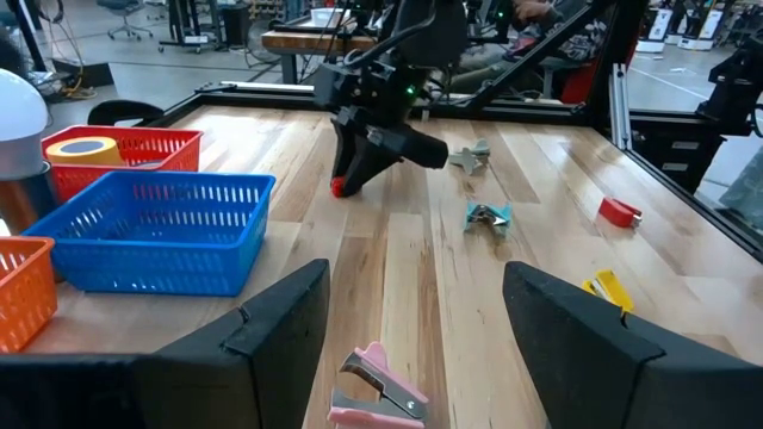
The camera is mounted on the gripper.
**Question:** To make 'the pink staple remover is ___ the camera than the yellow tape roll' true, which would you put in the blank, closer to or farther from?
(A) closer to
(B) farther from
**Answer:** A

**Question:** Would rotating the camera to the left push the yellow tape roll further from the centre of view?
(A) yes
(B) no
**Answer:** B

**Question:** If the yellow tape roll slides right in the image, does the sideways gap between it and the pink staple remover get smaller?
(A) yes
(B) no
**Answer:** A

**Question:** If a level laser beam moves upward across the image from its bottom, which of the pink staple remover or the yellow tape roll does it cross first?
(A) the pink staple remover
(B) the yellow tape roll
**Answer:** A

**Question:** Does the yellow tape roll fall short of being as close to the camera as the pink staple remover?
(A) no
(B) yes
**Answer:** B

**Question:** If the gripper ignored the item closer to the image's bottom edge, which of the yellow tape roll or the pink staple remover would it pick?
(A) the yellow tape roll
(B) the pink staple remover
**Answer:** A

